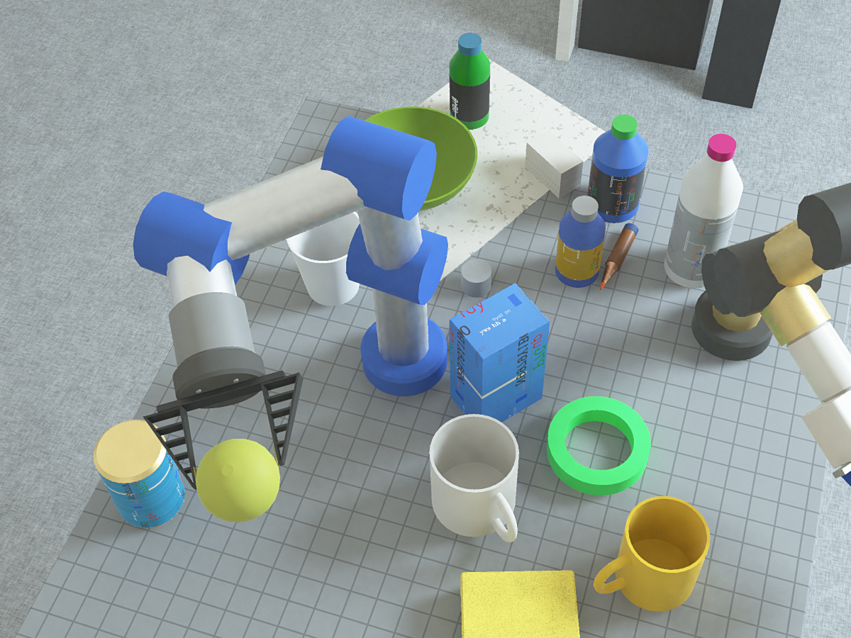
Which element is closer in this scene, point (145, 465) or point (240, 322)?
point (240, 322)

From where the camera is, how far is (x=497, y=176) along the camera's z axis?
156.2cm

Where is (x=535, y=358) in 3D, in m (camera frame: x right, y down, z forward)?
(0.118, 0.042, 1.278)

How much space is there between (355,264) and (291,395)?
21.7 cm

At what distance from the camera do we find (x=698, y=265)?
1412 millimetres

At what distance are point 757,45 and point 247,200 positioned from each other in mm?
1953

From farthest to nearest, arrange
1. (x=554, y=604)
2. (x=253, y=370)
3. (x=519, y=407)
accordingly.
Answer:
(x=519, y=407) > (x=554, y=604) > (x=253, y=370)

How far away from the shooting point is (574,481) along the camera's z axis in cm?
128.0

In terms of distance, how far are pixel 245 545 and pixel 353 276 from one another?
0.309m

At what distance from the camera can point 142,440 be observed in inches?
47.80

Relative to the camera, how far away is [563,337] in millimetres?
1410

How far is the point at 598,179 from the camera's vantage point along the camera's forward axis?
1.464 meters

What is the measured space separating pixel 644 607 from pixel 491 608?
0.162m

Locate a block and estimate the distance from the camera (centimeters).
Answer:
(554, 164), 150.9 centimeters

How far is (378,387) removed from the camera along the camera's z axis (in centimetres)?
136.6

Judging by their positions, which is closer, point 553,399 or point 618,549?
point 618,549

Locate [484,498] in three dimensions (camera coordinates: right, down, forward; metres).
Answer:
(0.059, 0.180, 1.193)

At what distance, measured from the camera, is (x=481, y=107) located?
1587 millimetres
